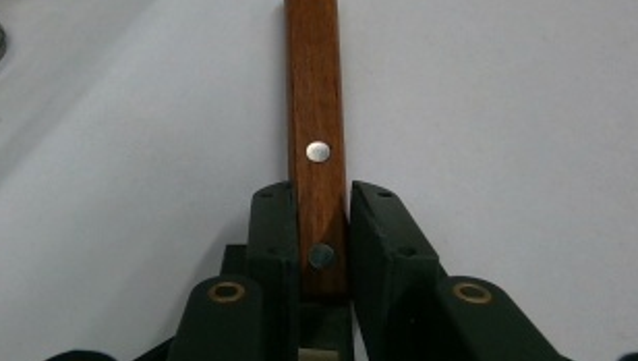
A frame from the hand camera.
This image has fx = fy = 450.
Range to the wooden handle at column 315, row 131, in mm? 98 mm
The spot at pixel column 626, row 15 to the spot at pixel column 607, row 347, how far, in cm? 10.5 cm
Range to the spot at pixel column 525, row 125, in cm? 12.9 cm
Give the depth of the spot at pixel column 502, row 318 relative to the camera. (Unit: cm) 6.4 cm
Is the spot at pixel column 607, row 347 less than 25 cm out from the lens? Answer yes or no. Yes
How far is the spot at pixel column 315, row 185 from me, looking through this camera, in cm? 9.3 cm
